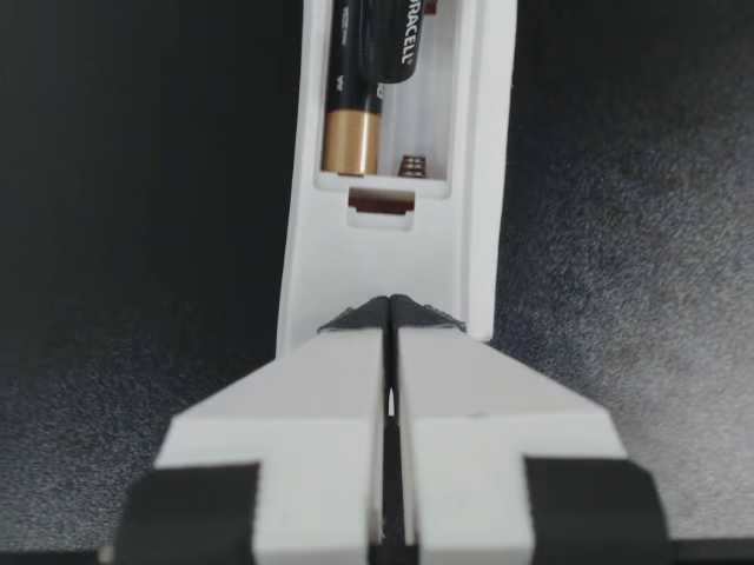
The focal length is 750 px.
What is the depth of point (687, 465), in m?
0.198
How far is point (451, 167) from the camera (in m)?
0.181
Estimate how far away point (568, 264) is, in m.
0.201
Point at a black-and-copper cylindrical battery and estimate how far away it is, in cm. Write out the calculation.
Pixel: (355, 99)
Endpoints: (328, 85), (381, 89)
Span in the image = sqrt((381 - 328)^2 + (89 - 85)^2) = 53 px
Real span: about 1.3 cm
Depth = focal length * real span / span in the image = 750 * 1.3 / 53 = 18.4 cm
